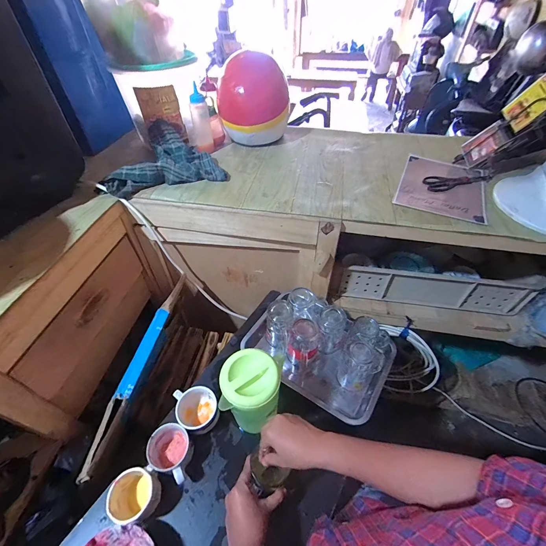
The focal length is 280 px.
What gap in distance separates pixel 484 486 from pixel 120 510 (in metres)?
0.583

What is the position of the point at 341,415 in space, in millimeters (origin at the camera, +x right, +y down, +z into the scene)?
(151, 315, 621)

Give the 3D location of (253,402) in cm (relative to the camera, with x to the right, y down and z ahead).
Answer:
(-3.3, 22.4, 48.7)

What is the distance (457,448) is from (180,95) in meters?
1.874

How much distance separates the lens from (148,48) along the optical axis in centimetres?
74.5

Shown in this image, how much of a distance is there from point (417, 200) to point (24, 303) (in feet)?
2.954

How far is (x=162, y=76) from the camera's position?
0.792m

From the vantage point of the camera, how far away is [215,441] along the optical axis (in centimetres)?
62.4

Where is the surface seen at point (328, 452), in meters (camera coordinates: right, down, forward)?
(0.083, 0.270, 0.421)

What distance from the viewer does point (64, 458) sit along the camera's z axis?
0.555 meters

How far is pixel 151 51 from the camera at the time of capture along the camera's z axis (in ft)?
2.470

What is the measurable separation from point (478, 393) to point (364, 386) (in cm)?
86.3

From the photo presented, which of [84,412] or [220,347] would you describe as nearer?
[84,412]

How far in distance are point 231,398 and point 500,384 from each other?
4.566 feet

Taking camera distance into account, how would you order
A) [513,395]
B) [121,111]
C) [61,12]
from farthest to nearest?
[513,395]
[121,111]
[61,12]

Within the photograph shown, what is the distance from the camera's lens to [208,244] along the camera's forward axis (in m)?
0.820

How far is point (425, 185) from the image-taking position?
790mm

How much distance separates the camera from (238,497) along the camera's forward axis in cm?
46.5

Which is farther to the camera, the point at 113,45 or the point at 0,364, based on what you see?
the point at 113,45

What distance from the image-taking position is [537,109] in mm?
661

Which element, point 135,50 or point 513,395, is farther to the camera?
point 513,395

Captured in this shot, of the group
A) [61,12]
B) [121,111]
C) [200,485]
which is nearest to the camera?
[200,485]

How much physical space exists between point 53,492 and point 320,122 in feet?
4.539
